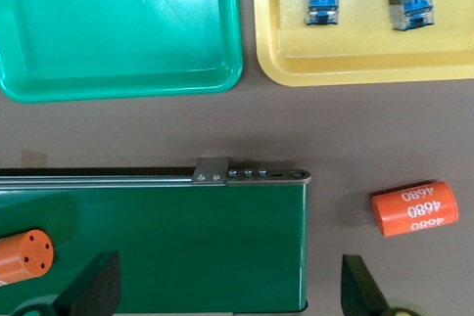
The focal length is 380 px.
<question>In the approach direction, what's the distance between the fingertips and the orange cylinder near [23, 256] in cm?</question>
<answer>18.2 centimeters</answer>
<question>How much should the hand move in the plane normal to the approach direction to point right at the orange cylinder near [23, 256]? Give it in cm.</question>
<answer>Left by 20.9 centimeters, then down by 8.5 centimeters</answer>
